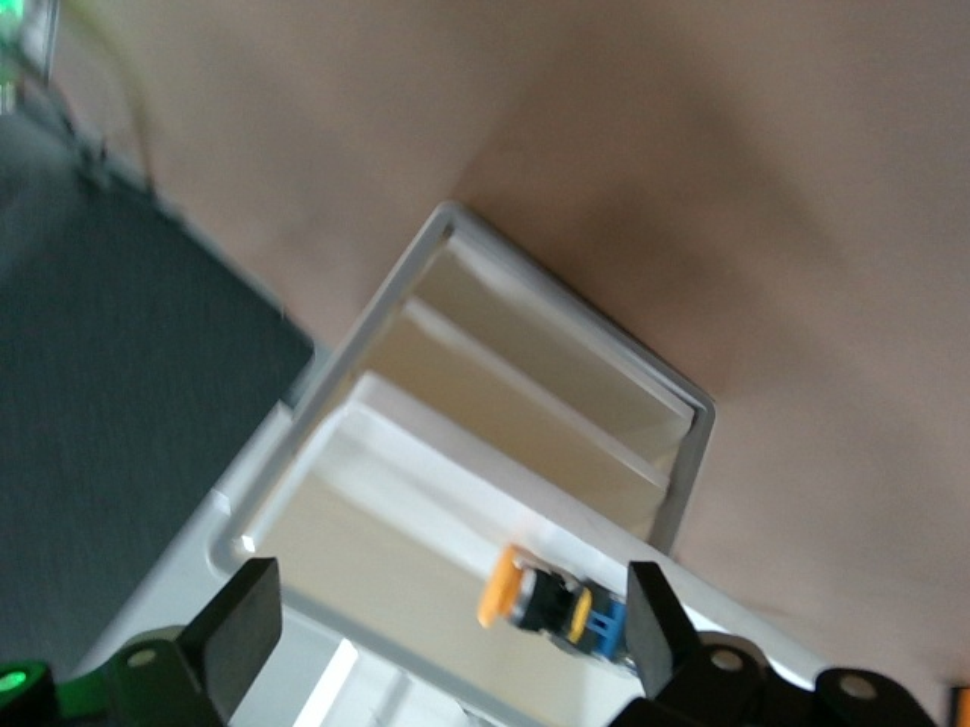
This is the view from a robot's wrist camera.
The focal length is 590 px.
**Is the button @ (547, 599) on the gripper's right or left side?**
right

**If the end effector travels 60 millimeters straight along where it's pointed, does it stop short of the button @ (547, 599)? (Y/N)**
Y

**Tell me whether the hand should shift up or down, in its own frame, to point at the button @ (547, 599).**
down

